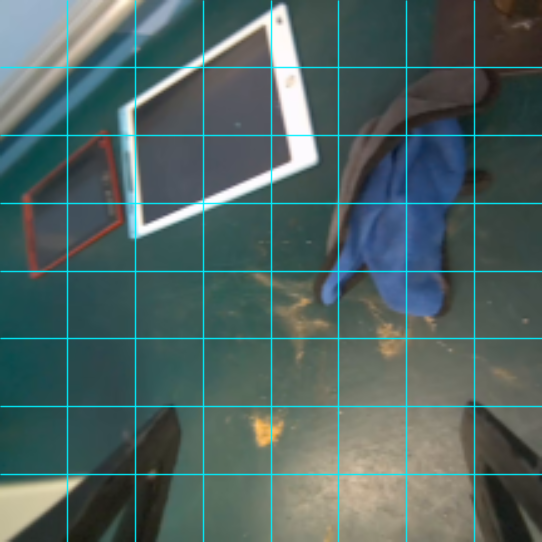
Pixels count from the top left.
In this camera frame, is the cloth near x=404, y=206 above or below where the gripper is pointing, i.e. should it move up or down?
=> up
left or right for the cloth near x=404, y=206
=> right
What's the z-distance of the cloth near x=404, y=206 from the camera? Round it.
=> 23 cm
